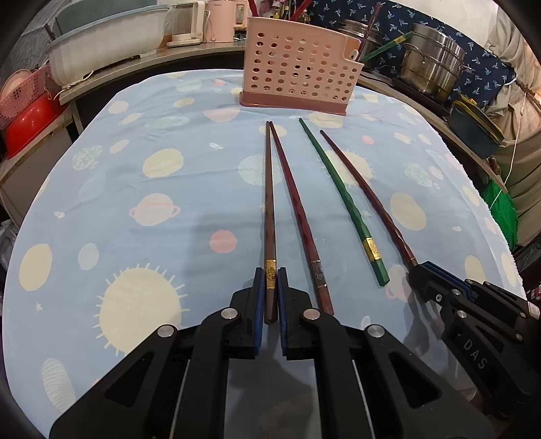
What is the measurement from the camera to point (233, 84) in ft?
1.090

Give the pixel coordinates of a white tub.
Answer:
(108,44)

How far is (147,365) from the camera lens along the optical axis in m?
0.046

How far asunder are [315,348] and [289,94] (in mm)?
323

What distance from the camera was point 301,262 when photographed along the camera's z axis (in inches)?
5.57

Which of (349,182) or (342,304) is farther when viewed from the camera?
(349,182)

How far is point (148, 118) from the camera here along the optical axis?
0.243m

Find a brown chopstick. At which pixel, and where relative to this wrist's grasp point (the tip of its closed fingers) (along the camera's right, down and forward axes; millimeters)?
(269, 202), offset (-1, -48, 38)

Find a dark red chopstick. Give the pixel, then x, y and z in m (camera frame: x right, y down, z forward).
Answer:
[298, 216], at (0.022, -0.002, 0.165)

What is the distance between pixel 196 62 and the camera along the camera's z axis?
1.645ft

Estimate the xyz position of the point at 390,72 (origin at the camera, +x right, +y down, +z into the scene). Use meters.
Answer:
(0.724, -0.892, 0.870)

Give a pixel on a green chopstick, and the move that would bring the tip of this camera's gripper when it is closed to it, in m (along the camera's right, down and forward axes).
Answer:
[348, 201], offset (0.071, -0.051, 0.050)

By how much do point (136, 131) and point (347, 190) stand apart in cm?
27.5

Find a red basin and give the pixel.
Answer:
(30, 122)

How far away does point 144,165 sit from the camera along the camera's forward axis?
18.4 centimetres

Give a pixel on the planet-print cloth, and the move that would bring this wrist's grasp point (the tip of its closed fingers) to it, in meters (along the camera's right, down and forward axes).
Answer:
(135,202), offset (-0.119, -0.050, 0.024)

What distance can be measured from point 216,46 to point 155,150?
2.101ft

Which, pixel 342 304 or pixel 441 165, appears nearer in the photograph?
pixel 342 304

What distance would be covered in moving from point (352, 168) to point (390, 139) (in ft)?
0.472

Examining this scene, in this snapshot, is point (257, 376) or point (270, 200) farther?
point (270, 200)

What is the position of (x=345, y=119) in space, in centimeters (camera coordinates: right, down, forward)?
(12.1, -16.2, 29.5)

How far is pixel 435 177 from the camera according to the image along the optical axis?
0.239 meters

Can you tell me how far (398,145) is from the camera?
27.6 centimetres
